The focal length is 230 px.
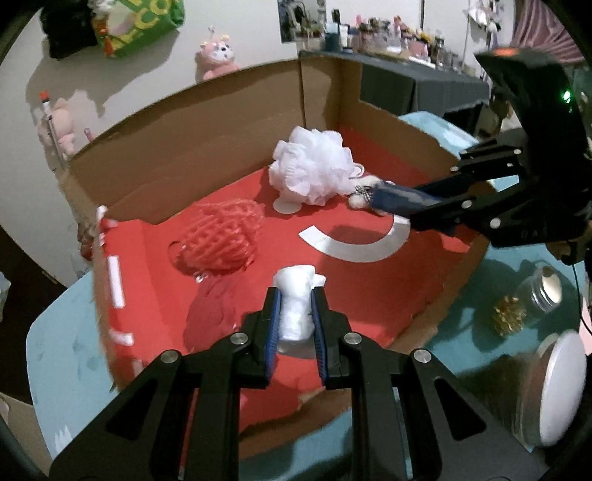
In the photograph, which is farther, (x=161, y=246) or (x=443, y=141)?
(x=443, y=141)

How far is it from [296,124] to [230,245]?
7.46 inches

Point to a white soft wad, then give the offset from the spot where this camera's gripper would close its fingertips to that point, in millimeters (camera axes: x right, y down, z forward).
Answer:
(296, 303), offset (1, -2, -22)

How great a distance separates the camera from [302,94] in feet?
0.812

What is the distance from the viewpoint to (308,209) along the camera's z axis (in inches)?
9.69

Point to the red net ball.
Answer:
(219, 237)

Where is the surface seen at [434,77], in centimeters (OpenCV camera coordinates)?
(56.2, -63.5, 61.5)

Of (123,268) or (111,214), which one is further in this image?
(111,214)

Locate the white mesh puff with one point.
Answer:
[311, 170]

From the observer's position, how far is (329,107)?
282 mm

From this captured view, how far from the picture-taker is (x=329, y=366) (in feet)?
0.216

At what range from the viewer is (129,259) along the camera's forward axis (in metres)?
0.185

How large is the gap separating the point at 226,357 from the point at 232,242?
0.393 feet

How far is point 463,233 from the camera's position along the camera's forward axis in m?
0.208

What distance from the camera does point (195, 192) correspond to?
10.13 inches

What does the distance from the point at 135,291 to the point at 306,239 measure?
17.1 cm

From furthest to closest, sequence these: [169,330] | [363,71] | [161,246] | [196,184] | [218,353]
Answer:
[363,71]
[196,184]
[161,246]
[169,330]
[218,353]

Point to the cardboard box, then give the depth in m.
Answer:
[207,148], 0.229 m

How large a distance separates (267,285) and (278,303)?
0.092m

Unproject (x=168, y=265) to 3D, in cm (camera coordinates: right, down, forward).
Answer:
(-13.2, 3.1, 21.2)

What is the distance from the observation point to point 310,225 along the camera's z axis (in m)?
0.232
